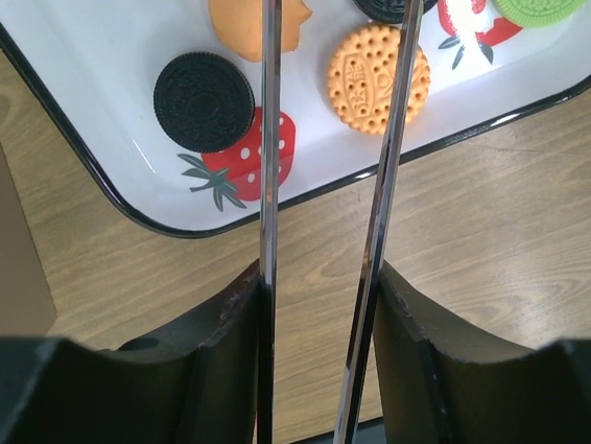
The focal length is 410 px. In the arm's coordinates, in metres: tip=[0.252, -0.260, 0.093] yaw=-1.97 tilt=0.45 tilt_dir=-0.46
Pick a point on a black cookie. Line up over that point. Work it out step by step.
Black cookie: pixel (203, 96)
Going straight down, the gripper lands at: (316, 199)
Error right in the picture ≈ -0.051 m
Error up in the picture ≈ 0.052 m
Picture right, in the arm's axes = (cos(yaw), sin(yaw)) = (cos(-1.97), sin(-1.97)) = (-0.389, -0.921)
Picture up, in the arm's axes = (-sin(yaw), cos(yaw)) = (0.921, -0.389)
Move = error right × picture right + error up × picture up = -0.051 × (-0.389, -0.921) + 0.052 × (0.921, -0.389) = (0.068, 0.027) m
Target = tip + move = (0.252, -0.260) + (0.068, 0.027) = (0.320, -0.233) m
Length of the move = √(0.068² + 0.027²) = 0.073 m
Lined up already (within 0.02 m)? 0.073 ≥ 0.02, so no
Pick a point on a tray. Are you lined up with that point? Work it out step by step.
Tray: pixel (89, 33)
Going straight down, the gripper lands at: (316, 199)
Error right in the picture ≈ -0.103 m
Error up in the picture ≈ 0.079 m
Picture right, in the arm's axes = (cos(yaw), sin(yaw)) = (cos(-1.97), sin(-1.97)) = (-0.389, -0.921)
Picture up, in the arm's axes = (-sin(yaw), cos(yaw)) = (0.921, -0.389)
Move = error right × picture right + error up × picture up = -0.103 × (-0.389, -0.921) + 0.079 × (0.921, -0.389) = (0.113, 0.064) m
Target = tip + move = (0.252, -0.260) + (0.113, 0.064) = (0.365, -0.196) m
Length of the move = √(0.113² + 0.064²) = 0.130 m
Lined up (within 0.02 m)? 0.130 ≥ 0.02, so no
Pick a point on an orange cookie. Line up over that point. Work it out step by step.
Orange cookie: pixel (360, 74)
Going straight down, the gripper lands at: (316, 199)
Error right in the picture ≈ 0.021 m
Error up in the picture ≈ 0.061 m
Picture right, in the arm's axes = (cos(yaw), sin(yaw)) = (cos(-1.97), sin(-1.97)) = (-0.389, -0.921)
Picture up, in the arm's axes = (-sin(yaw), cos(yaw)) = (0.921, -0.389)
Move = error right × picture right + error up × picture up = 0.021 × (-0.389, -0.921) + 0.061 × (0.921, -0.389) = (0.048, -0.043) m
Target = tip + move = (0.252, -0.260) + (0.048, -0.043) = (0.300, -0.303) m
Length of the move = √(0.048² + (-0.043)²) = 0.064 m
Lined up already (within 0.02 m)? 0.064 ≥ 0.02, so no
